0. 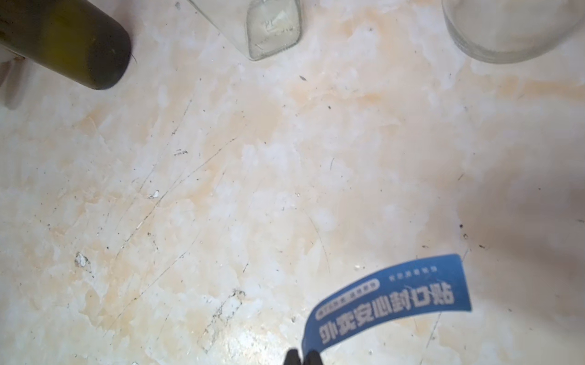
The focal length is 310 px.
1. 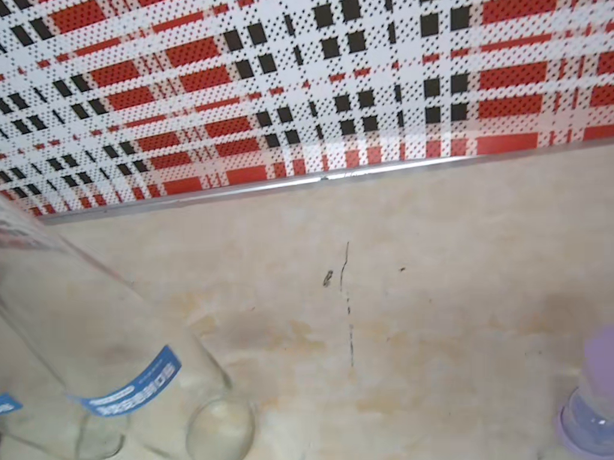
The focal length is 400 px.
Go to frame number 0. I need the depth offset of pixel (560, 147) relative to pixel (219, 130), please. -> Approx. -4.3 in.
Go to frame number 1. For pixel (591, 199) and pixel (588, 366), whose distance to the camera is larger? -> Pixel (591, 199).
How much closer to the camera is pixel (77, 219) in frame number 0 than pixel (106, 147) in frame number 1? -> 11.3 in.
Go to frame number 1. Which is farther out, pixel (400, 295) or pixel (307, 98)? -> Pixel (307, 98).
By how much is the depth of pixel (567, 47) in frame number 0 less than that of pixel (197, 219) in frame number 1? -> 15.5 in.
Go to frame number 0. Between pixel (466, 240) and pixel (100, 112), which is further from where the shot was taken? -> Pixel (100, 112).
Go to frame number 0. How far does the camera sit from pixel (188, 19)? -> Approx. 12.7 in.
